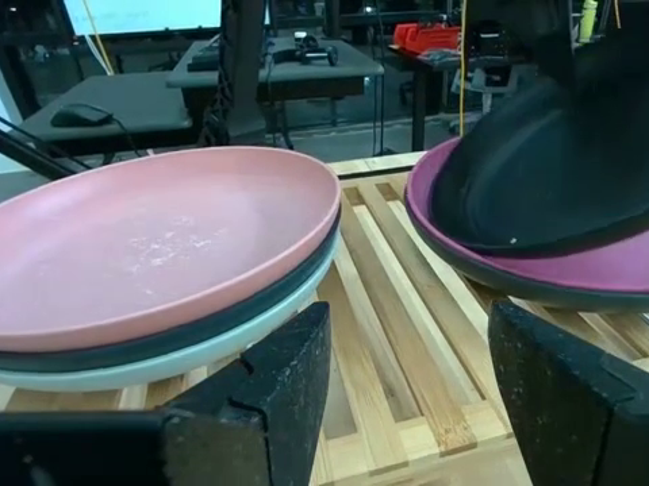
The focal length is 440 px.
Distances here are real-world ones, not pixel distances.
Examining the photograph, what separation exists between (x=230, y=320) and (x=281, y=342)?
97 mm

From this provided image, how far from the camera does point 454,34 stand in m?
2.49

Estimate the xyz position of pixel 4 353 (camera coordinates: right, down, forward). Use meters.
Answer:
(-0.112, 0.039, 0.166)

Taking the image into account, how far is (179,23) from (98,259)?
3042 millimetres

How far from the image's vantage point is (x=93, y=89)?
123.6 centimetres

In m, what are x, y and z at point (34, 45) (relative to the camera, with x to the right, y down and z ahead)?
(-1.847, -1.270, 3.005)

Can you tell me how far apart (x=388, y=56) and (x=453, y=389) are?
9.927 ft

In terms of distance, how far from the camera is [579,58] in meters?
0.29

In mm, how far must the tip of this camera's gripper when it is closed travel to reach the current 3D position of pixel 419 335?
107

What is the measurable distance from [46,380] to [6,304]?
70mm

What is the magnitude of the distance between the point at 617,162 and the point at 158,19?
10.268 feet

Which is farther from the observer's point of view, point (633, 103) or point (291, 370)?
point (633, 103)

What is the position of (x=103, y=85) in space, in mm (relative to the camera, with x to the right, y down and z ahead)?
(-601, -432, 1265)

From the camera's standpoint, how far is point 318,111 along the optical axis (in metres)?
3.45

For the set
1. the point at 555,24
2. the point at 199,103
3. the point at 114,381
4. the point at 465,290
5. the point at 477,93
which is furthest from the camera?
the point at 477,93

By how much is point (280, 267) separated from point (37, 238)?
0.527 ft

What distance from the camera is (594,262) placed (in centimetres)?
21.9

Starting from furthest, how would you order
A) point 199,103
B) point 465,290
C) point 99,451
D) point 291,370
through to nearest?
point 199,103 → point 465,290 → point 291,370 → point 99,451

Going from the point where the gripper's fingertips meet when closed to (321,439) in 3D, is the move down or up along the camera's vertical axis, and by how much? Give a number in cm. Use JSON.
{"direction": "down", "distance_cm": 5.6}

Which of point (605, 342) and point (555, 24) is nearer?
point (605, 342)

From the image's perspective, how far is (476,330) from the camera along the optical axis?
208 mm

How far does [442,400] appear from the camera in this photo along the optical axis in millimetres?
175

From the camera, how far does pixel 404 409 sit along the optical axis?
0.17 m

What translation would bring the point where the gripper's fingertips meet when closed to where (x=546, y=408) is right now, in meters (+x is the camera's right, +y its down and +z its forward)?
(0.017, 0.011, -0.034)

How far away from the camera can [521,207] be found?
0.855 feet

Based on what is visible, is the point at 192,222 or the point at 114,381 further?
the point at 192,222

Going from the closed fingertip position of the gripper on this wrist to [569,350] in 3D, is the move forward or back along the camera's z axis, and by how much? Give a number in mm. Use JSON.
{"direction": "back", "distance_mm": 35}
